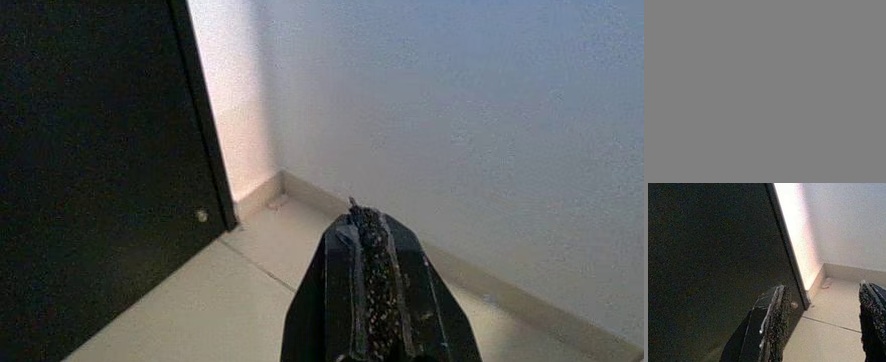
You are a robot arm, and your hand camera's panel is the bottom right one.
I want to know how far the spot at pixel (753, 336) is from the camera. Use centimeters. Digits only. 7.7
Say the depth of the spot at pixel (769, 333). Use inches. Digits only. 3.2
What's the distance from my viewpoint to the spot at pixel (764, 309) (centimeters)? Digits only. 8.8
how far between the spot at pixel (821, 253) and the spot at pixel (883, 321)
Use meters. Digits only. 1.009
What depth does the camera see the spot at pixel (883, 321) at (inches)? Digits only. 3.1
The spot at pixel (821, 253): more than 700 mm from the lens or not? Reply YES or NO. YES.
